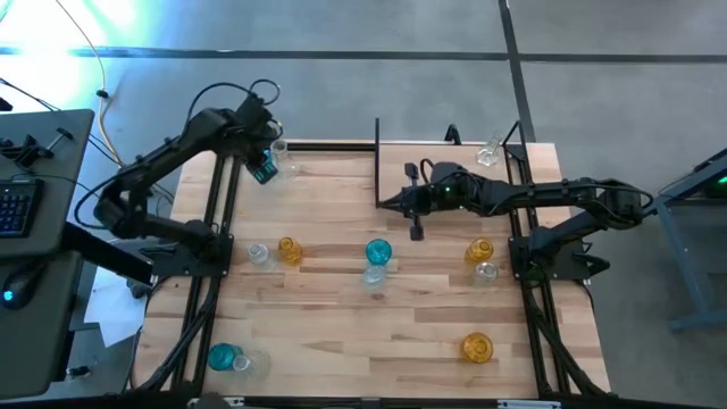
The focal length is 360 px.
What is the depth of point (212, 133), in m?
0.720
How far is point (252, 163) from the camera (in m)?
0.920
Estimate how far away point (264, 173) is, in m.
0.897
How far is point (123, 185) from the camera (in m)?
0.693
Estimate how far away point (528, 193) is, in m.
0.729
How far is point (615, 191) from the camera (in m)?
0.693
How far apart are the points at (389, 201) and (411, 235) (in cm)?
10.4
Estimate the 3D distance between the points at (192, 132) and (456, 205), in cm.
57.2
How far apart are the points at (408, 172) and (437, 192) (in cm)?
8.4
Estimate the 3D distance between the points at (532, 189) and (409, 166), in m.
0.266
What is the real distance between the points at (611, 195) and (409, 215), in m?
0.405
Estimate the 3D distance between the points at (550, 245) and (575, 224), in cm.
10.2
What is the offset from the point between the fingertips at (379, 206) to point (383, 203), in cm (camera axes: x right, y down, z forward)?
0.8, -0.6, -1.1
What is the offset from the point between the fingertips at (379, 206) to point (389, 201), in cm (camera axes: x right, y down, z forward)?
2.1, -1.1, -1.9
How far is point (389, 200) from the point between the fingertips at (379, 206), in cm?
3.1
